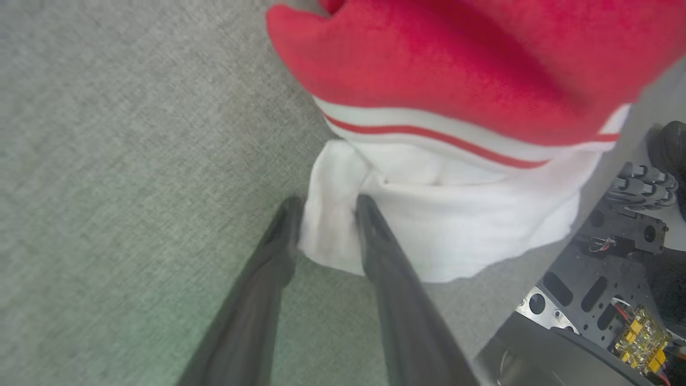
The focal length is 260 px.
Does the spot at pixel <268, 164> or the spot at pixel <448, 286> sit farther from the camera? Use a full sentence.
Measured from the camera, the farther of the spot at pixel <268, 164> and the spot at pixel <448, 286> is the spot at pixel <448, 286>.
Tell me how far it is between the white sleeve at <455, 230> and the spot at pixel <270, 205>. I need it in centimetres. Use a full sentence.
The estimated distance from the spot at pixel <270, 205> to the white sleeve at <455, 230> is 6.9 cm.
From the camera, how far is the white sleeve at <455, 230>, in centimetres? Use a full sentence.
The camera is separated from the white sleeve at <455, 230> by 10.0 cm.
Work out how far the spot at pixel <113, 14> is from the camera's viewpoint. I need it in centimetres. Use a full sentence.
The depth of the spot at pixel <113, 14> is 7.9 cm.
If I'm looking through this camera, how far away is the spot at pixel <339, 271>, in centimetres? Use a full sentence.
From where the picture was taken, the spot at pixel <339, 271> is about 10.1 cm away.
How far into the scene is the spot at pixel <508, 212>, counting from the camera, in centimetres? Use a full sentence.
The spot at pixel <508, 212> sits 9.7 cm from the camera.
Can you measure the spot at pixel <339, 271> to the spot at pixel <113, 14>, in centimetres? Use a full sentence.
Taking depth into account, the spot at pixel <339, 271> and the spot at pixel <113, 14> are 11.5 cm apart.
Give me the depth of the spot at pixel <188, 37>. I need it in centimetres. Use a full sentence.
The camera's distance to the spot at pixel <188, 37> comes out to 8.3 cm.
